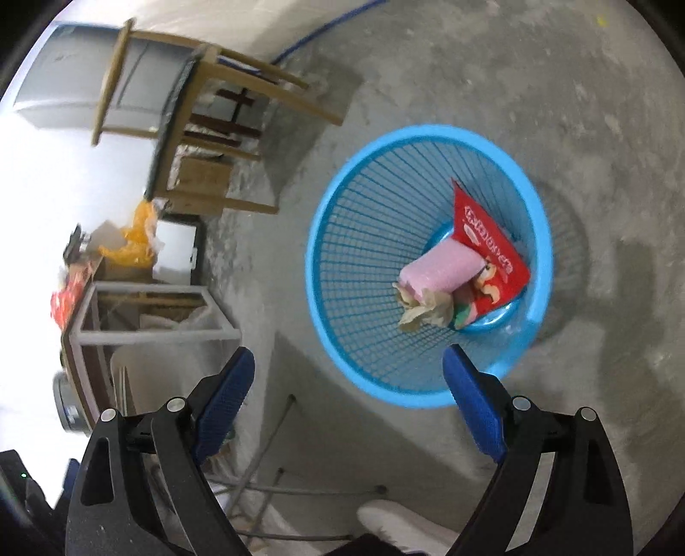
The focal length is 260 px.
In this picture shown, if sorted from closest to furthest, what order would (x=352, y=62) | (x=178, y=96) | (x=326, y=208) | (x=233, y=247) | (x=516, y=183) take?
1. (x=516, y=183)
2. (x=326, y=208)
3. (x=178, y=96)
4. (x=352, y=62)
5. (x=233, y=247)

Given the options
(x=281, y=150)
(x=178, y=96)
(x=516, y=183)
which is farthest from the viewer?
(x=281, y=150)

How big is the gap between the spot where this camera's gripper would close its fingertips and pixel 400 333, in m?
0.193

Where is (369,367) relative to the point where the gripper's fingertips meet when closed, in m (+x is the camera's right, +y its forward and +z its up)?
(0.020, 0.131, -0.051)

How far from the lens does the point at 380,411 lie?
50.8 centimetres

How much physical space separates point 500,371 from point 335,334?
175mm

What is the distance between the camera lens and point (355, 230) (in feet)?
1.072

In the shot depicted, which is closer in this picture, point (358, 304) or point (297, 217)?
point (358, 304)

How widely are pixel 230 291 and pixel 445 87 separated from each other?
104.2 centimetres

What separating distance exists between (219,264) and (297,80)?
2.892 feet

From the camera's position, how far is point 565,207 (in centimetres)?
27.6

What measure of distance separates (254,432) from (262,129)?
1261mm

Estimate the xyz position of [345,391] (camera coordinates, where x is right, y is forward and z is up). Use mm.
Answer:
(-9, 574, -255)

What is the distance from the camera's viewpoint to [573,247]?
27.2 cm

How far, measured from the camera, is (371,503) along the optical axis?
46.1cm

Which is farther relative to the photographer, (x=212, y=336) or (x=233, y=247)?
(x=233, y=247)

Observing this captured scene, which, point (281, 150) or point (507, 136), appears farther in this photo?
point (281, 150)

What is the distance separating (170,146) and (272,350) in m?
0.652

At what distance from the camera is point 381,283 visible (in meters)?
0.350

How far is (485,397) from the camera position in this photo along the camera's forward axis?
0.234 feet

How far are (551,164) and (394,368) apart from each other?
0.377 meters

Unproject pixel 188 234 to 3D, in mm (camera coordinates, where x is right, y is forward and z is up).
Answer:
(-933, 1313, 277)

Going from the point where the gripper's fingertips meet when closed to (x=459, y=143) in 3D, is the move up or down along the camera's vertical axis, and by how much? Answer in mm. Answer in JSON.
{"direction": "up", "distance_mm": 155}

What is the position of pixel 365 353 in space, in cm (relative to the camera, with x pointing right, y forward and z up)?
(1.8, 27.8, -7.7)

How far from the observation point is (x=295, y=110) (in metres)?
0.760

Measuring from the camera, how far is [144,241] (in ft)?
4.025

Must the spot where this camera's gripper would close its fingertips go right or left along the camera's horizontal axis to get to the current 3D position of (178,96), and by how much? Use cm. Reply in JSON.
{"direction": "left", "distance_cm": 33.8}
